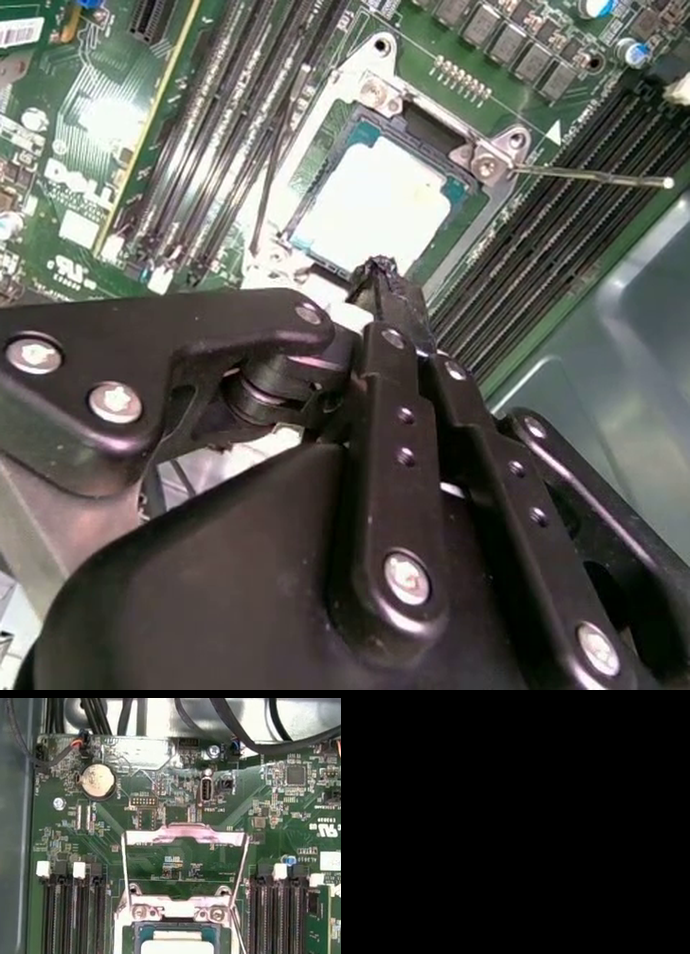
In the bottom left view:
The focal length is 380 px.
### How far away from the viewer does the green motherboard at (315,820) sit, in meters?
0.238 m

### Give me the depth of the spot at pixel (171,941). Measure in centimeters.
21.8 cm

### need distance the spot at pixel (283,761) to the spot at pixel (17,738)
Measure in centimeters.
15.9 cm

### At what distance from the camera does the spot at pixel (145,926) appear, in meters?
0.220 m

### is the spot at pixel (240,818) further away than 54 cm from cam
no

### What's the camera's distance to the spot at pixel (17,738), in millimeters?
199 mm

